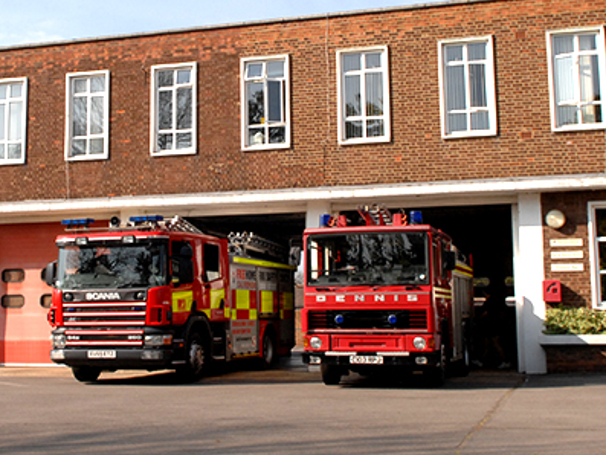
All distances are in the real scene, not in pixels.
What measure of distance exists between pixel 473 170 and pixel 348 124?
284cm

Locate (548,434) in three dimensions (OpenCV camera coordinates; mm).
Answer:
(2518, 2118, 9394)

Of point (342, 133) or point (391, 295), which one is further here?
point (342, 133)

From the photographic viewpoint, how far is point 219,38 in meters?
20.3

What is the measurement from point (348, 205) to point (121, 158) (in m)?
5.36

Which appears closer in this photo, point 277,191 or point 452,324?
point 452,324

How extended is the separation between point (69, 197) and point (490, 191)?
31.1 ft

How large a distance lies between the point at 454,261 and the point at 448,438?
772cm

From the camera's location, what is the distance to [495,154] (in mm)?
18419

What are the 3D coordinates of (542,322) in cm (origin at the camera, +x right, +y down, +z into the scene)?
(458, 182, 1751)

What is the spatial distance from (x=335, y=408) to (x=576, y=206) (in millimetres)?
8010

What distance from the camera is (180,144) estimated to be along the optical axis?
20.4m

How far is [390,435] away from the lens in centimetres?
939

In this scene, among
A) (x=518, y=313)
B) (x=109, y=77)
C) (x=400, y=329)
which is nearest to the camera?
(x=400, y=329)

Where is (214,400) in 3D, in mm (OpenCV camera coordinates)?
(-1264, 2472, 13102)

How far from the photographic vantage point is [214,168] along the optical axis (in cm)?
2004

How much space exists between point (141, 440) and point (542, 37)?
12751 mm

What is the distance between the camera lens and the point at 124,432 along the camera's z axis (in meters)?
9.80

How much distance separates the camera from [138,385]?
16.3 m

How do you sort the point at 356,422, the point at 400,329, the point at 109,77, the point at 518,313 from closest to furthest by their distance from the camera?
the point at 356,422 → the point at 400,329 → the point at 518,313 → the point at 109,77

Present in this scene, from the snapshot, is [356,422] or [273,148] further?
[273,148]

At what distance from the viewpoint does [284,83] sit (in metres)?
19.8

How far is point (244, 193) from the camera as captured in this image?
19.4 m
